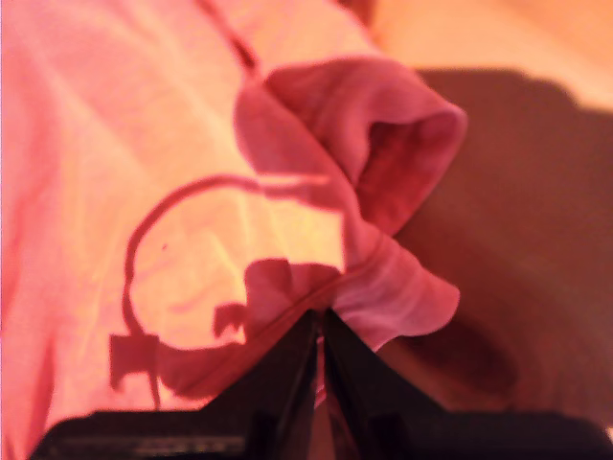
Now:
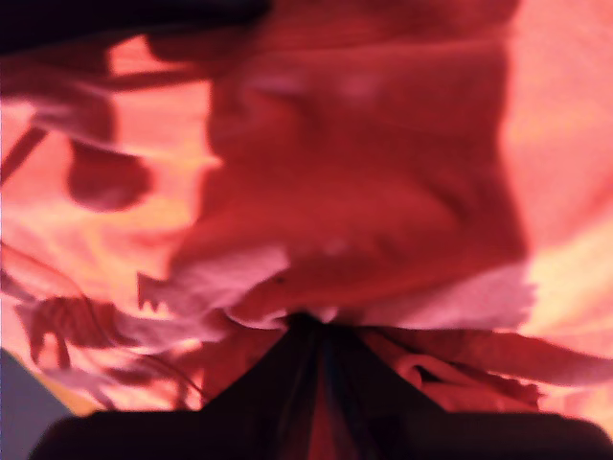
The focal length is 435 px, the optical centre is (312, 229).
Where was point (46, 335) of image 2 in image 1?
out of view
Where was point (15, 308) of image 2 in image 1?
out of view
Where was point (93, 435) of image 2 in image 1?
on the gripper
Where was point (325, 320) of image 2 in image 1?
moved
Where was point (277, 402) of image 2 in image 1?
on the gripper
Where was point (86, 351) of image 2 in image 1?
out of view
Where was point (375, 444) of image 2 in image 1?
on the gripper
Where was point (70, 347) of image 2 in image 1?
out of view
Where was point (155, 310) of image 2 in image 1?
out of view
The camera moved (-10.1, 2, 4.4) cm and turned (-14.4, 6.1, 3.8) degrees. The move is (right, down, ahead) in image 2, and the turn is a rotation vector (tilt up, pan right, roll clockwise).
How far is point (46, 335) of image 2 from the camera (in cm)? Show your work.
Same point in image 1: out of view, so can't triangulate
Depth by eye ≈ 13.5 cm
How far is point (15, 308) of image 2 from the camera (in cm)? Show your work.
Same point in image 1: out of view, so can't triangulate
Depth by eye ≈ 13.3 cm
